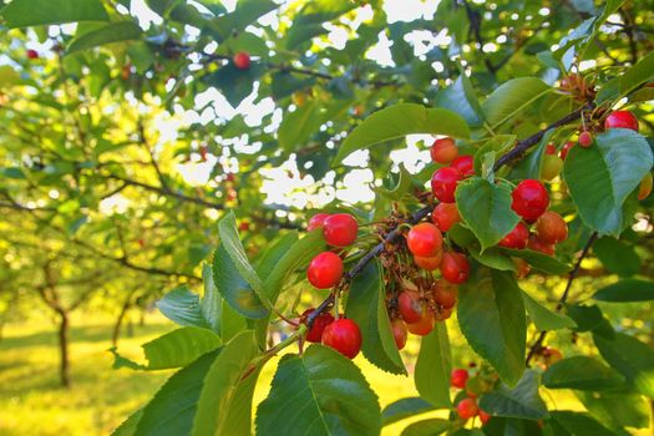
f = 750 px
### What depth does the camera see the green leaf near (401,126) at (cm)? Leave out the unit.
44

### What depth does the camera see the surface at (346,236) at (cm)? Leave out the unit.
40

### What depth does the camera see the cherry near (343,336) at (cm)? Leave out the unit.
37

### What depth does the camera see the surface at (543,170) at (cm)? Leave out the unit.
43

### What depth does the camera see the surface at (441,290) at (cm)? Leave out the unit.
41

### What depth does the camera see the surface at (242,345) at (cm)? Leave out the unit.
33

